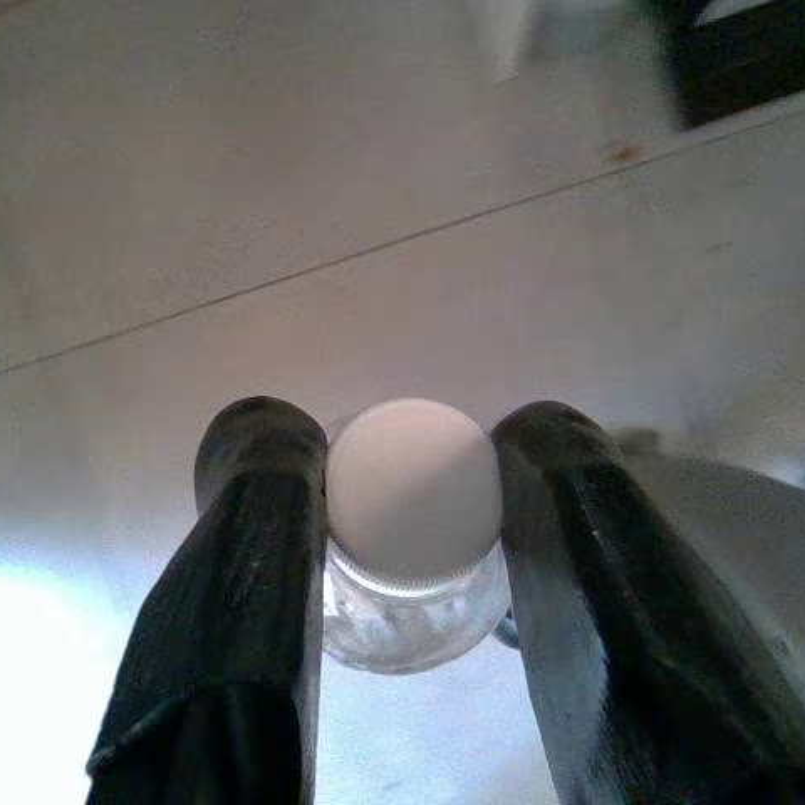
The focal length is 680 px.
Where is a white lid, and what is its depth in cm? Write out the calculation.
Pixel: (413, 522)
Endpoints: (413, 399), (413, 581)
Size in pixels = 581 − 399 = 182 px
Physical size ≈ 2.6 cm
Distance = focal length × physical size / size in pixels = 680 × 2.6 / 182 = 9.7 cm
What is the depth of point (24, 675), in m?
0.796
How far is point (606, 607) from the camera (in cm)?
6.1
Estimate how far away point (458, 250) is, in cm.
64.7
